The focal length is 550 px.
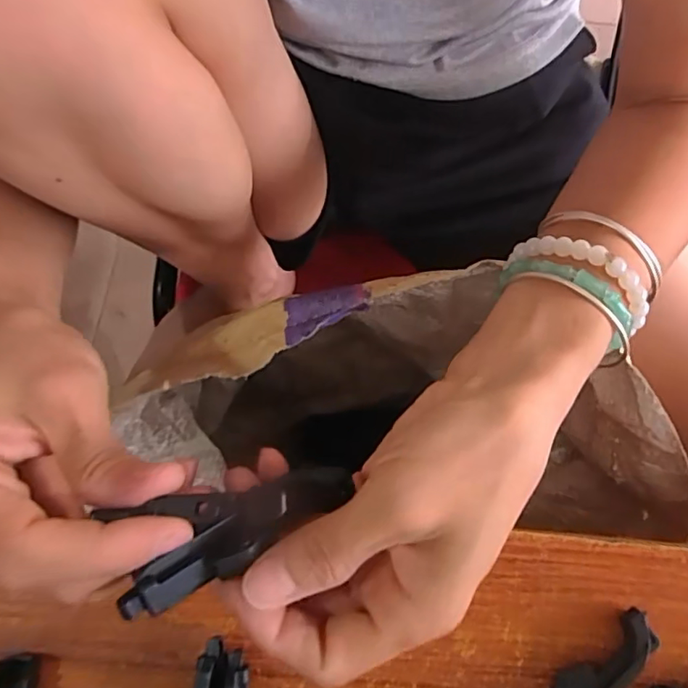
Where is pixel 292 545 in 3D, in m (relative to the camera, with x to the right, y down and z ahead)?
(-0.015, 0.062, 0.170)

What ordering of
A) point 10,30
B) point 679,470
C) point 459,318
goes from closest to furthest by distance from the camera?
point 10,30 < point 679,470 < point 459,318

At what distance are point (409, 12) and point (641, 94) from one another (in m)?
0.121

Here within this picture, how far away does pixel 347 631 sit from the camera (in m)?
0.169

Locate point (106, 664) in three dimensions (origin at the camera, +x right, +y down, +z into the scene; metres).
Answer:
(-0.094, 0.129, 0.230)

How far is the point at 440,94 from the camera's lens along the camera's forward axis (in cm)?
31.7

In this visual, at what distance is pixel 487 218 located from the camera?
391mm

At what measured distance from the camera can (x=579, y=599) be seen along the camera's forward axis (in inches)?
8.93

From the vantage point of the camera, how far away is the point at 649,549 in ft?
0.754

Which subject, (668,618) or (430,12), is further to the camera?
(430,12)

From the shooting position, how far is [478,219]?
392 millimetres

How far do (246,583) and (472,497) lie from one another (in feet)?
0.236

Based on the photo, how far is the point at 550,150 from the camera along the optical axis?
0.375 m

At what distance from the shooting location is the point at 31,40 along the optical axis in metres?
0.158

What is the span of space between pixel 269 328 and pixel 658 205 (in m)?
0.207

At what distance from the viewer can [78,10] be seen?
0.522 feet

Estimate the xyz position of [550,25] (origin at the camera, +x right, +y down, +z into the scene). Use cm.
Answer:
(12.6, -19.2, 32.5)

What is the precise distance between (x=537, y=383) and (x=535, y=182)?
0.824 ft

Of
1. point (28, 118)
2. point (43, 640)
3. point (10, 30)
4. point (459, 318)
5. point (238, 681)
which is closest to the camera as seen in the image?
point (10, 30)

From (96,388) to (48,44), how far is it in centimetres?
10.1

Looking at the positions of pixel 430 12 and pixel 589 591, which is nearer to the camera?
pixel 589 591

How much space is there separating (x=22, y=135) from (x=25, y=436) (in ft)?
0.325
